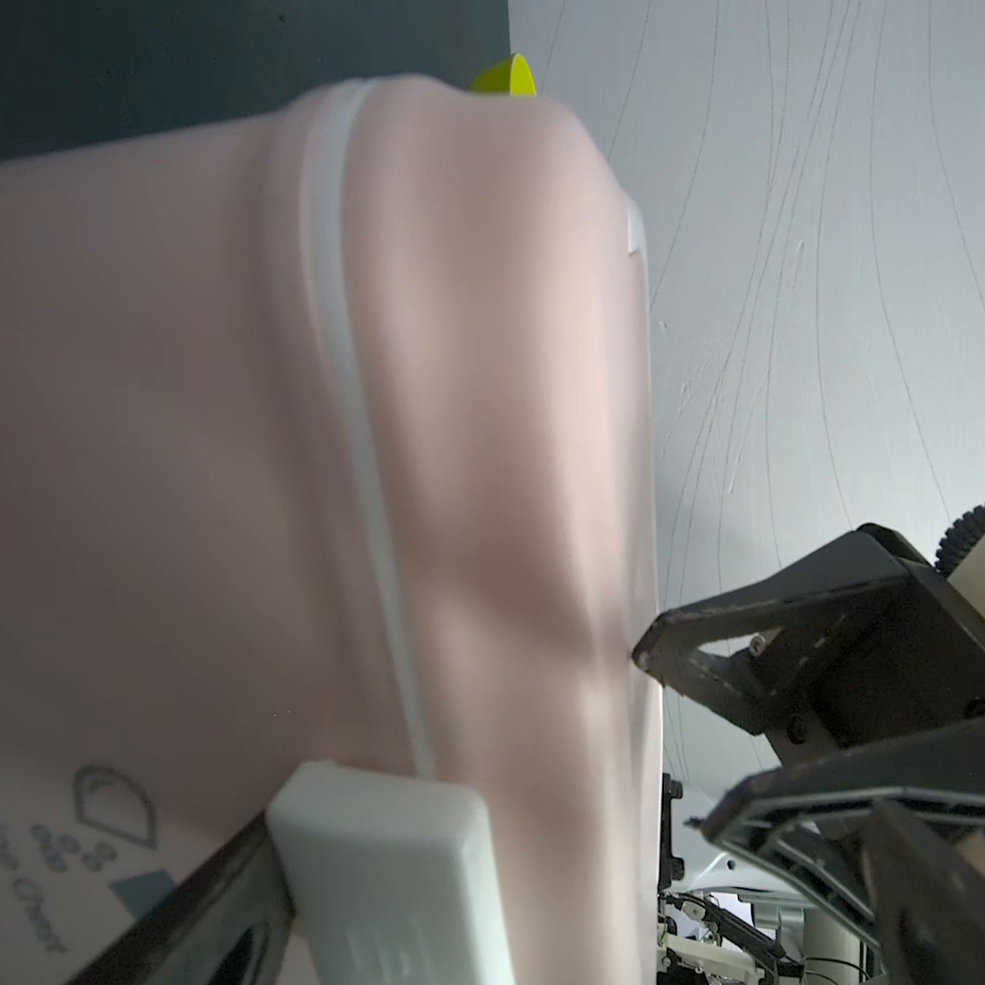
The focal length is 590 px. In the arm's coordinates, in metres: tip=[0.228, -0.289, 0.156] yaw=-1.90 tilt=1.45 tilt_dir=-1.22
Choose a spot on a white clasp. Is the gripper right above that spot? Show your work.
White clasp: pixel (403, 869)
Going straight down, the gripper lands at: (136, 818)
Gap right in the image ≈ -0.016 m (as if seen from straight overhead; perspective puts the point's pixel right of the landing spot)
Gap up in the image ≈ 0.000 m
Image right, in the arm's axes = (cos(yaw), sin(yaw)) = (cos(-1.90), sin(-1.90)) = (-0.323, -0.946)
Image up, in the arm's axes = (-sin(yaw), cos(yaw)) = (0.946, -0.323)
Move = gap right × image right + gap up × image up = -0.016 × (-0.323, -0.946) + 0.000 × (0.946, -0.323) = (0.005, 0.015) m
Goal = tip + move = (0.228, -0.289) + (0.005, 0.015) = (0.233, -0.274) m
Length of the move = √(0.005² + 0.015²) = 0.016 m
Lined up (within 0.02 m)? 0.016 < 0.02, so yes
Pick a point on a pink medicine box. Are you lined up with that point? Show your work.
Pink medicine box: pixel (112, 407)
Going straight down, the gripper lands at: (136, 818)
Gap right in the image ≈ -0.042 m
Gap up in the image ≈ 0.058 m
Image right, in the arm's axes = (cos(yaw), sin(yaw)) = (cos(-1.90), sin(-1.90)) = (-0.323, -0.946)
Image up, in the arm's axes = (-sin(yaw), cos(yaw)) = (0.946, -0.323)
Move = gap right × image right + gap up × image up = -0.042 × (-0.323, -0.946) + 0.058 × (0.946, -0.323) = (0.068, 0.021) m
Goal = tip + move = (0.228, -0.289) + (0.068, 0.021) = (0.296, -0.268) m
Length of the move = √(0.068² + 0.021²) = 0.071 m
Lined up (within 0.02 m)? 0.071 ≥ 0.02, so no
